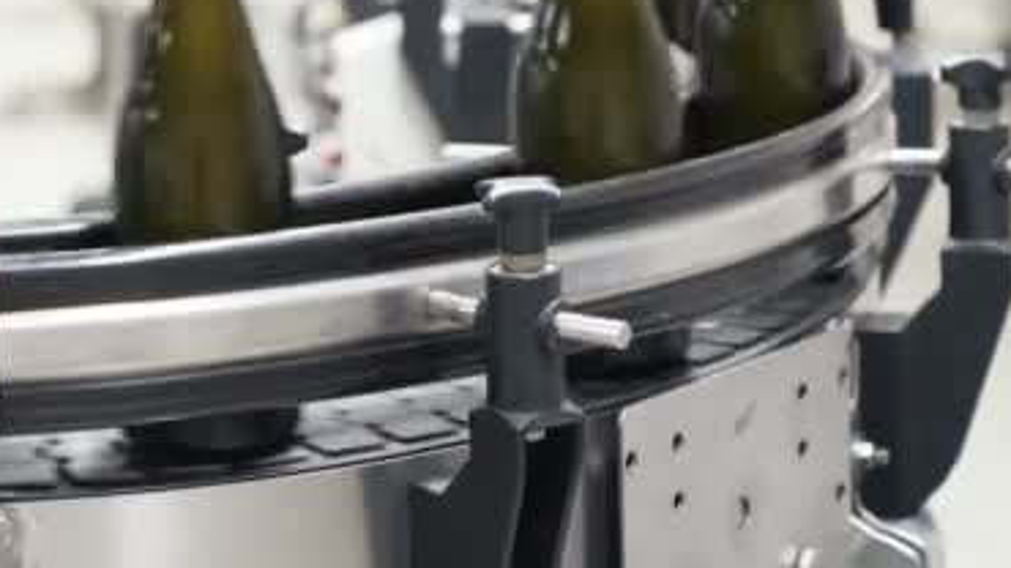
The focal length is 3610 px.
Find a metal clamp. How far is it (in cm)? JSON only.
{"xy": [957, 315], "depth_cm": 179.0}
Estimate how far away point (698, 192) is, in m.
1.637
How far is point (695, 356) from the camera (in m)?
1.646
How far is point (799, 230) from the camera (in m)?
1.696
